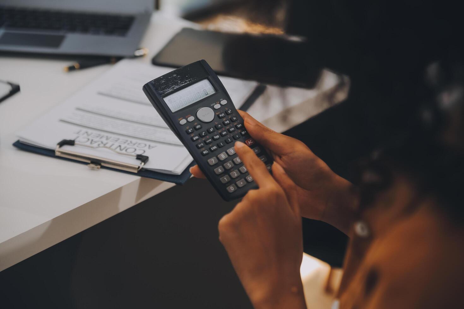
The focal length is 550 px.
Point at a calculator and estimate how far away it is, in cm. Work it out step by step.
Location: (207, 125)
Edges: (172, 71), (247, 191)
Size in the image = √((247 - 172)² + (191 - 71)²) = 142 px
Real size ≈ 17.6 cm
Distance = focal length × real size / size in the image = 550 × 17.6 / 142 = 68.2 cm
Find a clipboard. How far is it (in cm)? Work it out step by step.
Location: (115, 164)
Edges: (13, 145), (261, 93)
Size in the image = √((261 - 13)² + (145 - 93)²) = 253 px
Real size ≈ 31.4 cm
Distance = focal length × real size / size in the image = 550 × 31.4 / 253 = 68.3 cm
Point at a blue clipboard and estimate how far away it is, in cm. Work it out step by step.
Location: (143, 171)
Edges: (16, 148), (265, 88)
Size in the image = √((265 - 16)² + (148 - 88)²) = 256 px
Real size ≈ 32.2 cm
Distance = focal length × real size / size in the image = 550 × 32.2 / 256 = 69.2 cm
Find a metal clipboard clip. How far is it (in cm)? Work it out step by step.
Location: (98, 160)
Edges: (55, 149), (143, 166)
Size in the image = √((143 - 55)² + (166 - 149)²) = 90 px
Real size ≈ 11.1 cm
Distance = focal length × real size / size in the image = 550 × 11.1 / 90 = 67.8 cm
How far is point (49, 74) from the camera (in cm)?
85.9
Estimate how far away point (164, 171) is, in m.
0.674
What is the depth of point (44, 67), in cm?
87.7
